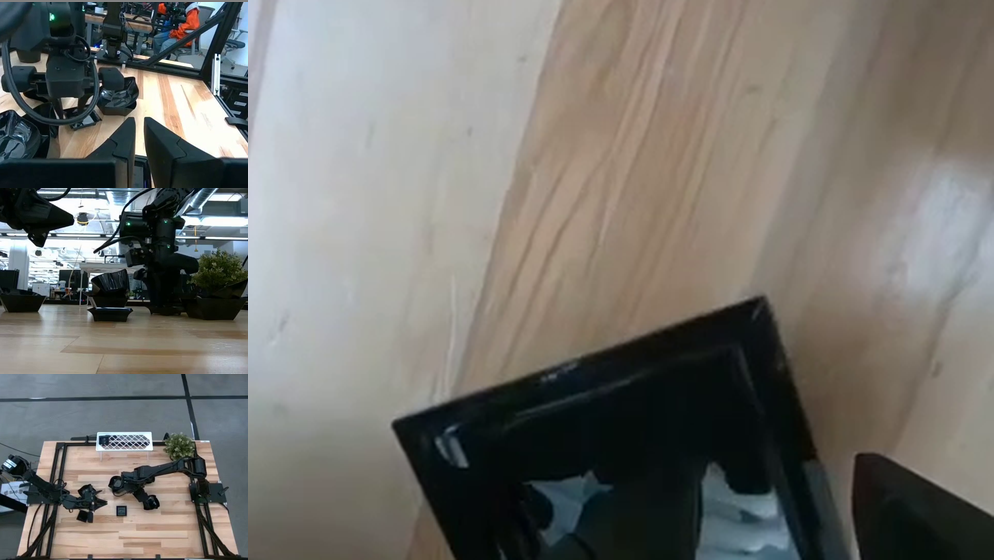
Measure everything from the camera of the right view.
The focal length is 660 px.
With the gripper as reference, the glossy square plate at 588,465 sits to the left.
